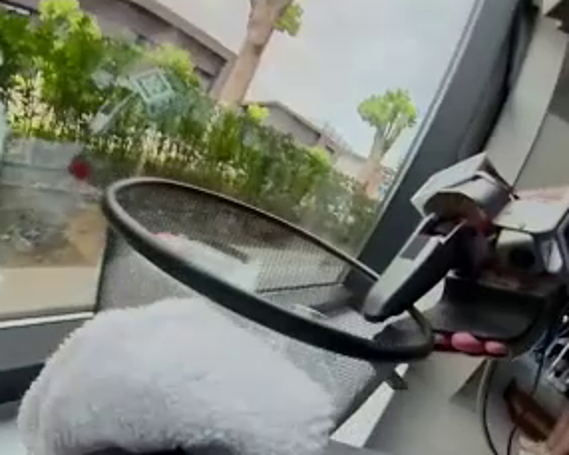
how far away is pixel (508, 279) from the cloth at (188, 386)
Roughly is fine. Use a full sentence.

The direct distance between the cloth at (188, 386) and pixel (508, 279) works out to 24 centimetres.

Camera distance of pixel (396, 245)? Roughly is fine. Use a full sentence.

The z-distance from the camera to pixel (396, 245) is 98 centimetres.

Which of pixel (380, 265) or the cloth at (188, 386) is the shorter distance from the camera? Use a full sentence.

Of pixel (380, 265) and the cloth at (188, 386), the one in front from the camera's view is the cloth at (188, 386).

